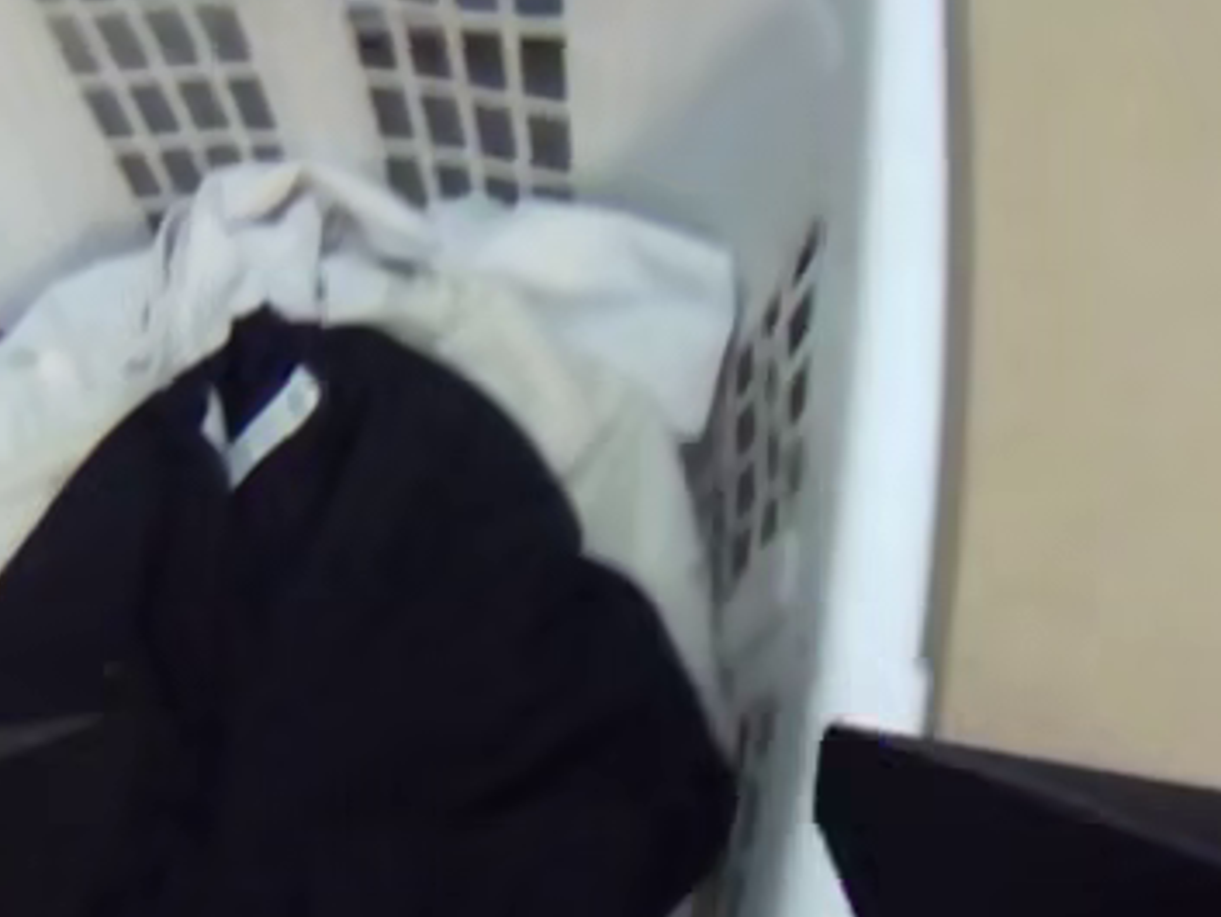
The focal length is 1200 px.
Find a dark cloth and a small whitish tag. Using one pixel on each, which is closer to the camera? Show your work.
Dark cloth: pixel (437, 783), depth ≈ 28.4 cm
Small whitish tag: pixel (288, 413), depth ≈ 35.9 cm
Comparison: 28.4 < 35.9
Closer: dark cloth
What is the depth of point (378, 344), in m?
0.38
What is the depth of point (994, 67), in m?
0.26
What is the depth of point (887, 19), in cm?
26.8
